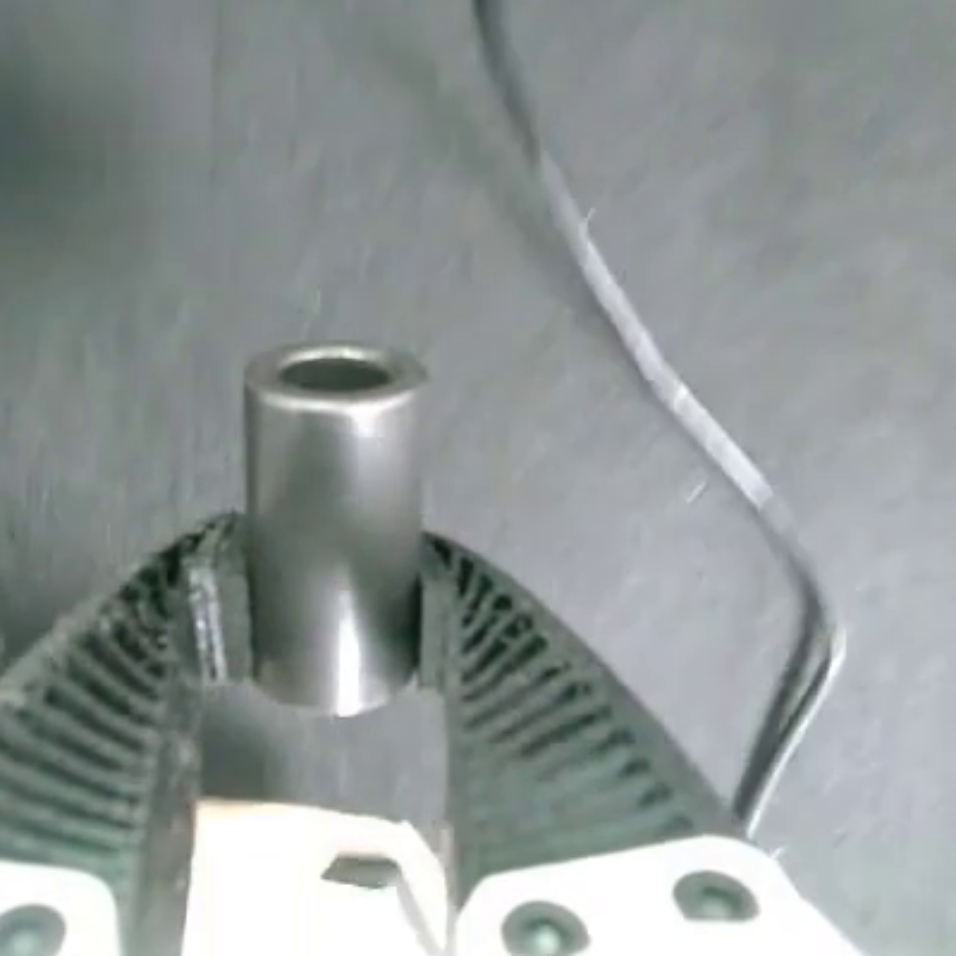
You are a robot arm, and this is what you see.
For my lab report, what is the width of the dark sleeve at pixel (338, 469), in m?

0.018 meters

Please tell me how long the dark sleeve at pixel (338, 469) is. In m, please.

0.041 meters

